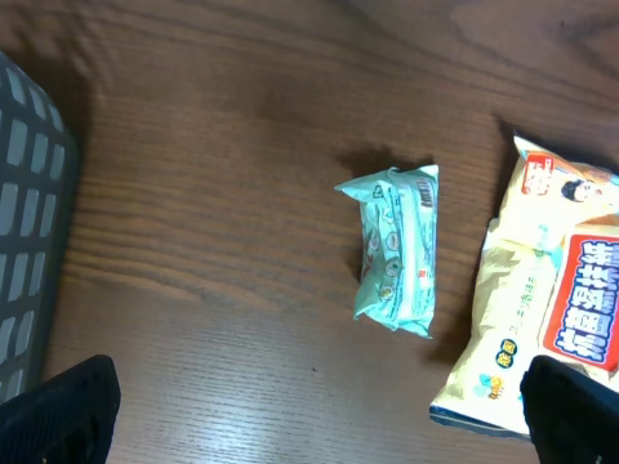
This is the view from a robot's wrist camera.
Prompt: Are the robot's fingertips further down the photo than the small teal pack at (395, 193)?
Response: Yes.

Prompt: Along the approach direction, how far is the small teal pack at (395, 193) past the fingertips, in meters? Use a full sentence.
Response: The forward offset of the small teal pack at (395, 193) from the gripper's fingertips along the gripper's axis is 0.193 m.

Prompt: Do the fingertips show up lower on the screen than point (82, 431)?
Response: No.

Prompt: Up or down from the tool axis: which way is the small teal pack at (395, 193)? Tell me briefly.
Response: Go down.

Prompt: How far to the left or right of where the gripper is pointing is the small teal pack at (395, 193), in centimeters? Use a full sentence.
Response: The lateral shift required before the jaws line up with the small teal pack at (395, 193) is 5.3 cm to the right.

